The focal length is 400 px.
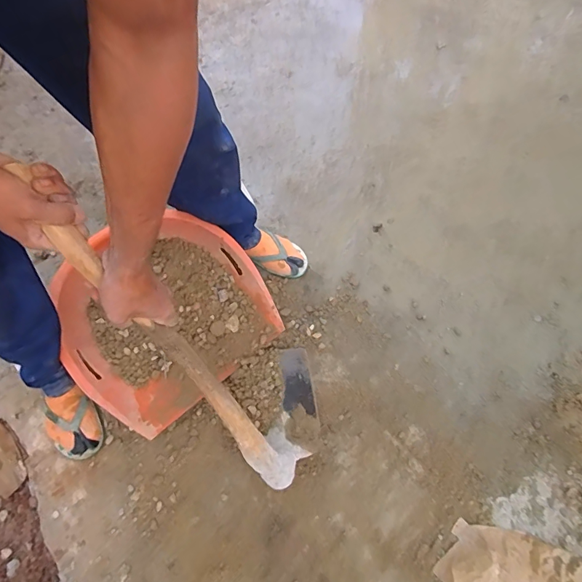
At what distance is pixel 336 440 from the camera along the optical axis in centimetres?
85.4

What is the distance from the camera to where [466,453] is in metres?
0.831

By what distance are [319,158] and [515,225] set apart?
573 mm

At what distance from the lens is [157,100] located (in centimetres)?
34.6

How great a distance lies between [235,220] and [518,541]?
2.737ft

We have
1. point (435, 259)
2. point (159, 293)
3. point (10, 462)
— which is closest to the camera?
point (159, 293)

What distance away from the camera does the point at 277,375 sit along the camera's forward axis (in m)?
0.874

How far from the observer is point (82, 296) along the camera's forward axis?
0.911 meters

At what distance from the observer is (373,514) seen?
0.793 m

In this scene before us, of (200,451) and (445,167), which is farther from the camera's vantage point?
(445,167)

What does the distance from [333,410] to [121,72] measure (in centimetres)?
73.7

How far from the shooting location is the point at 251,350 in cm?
90.5

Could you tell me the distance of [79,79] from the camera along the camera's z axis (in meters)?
0.615

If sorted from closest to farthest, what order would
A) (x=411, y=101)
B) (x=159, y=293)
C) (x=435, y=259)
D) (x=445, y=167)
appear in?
(x=159, y=293) → (x=435, y=259) → (x=445, y=167) → (x=411, y=101)

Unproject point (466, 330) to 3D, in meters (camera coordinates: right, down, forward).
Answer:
(0.412, 0.093, 0.948)

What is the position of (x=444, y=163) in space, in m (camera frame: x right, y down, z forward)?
(0.454, -0.378, 1.196)

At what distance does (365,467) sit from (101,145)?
0.750m

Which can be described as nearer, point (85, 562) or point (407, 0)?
point (85, 562)

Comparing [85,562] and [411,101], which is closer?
[85,562]

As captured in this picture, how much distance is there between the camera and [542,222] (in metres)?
1.059

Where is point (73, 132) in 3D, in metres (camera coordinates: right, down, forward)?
(-0.683, -0.497, 1.268)

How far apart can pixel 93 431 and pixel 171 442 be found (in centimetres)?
16.1

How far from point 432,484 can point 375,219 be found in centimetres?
65.4
